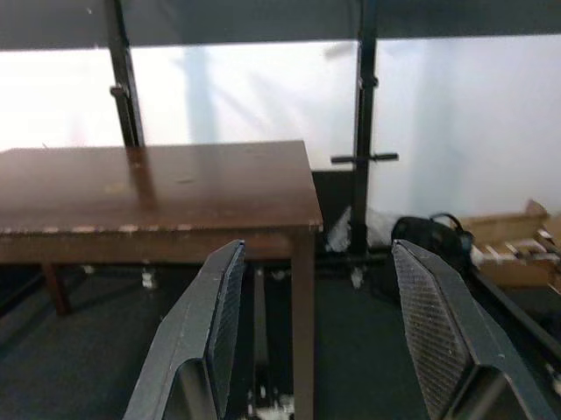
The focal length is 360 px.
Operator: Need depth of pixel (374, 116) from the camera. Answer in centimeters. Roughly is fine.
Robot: Its depth is about 133 centimeters.
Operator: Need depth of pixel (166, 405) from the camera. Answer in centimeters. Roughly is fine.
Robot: Its depth is about 6 centimeters.
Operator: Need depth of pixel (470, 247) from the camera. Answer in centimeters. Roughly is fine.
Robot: Its depth is about 115 centimeters.
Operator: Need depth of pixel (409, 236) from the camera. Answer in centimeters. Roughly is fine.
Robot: Its depth is about 118 centimeters.
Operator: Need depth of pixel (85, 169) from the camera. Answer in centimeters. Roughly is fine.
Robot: Its depth is about 87 centimeters.
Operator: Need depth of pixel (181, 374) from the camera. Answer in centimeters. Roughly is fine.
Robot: Its depth is about 7 centimeters.
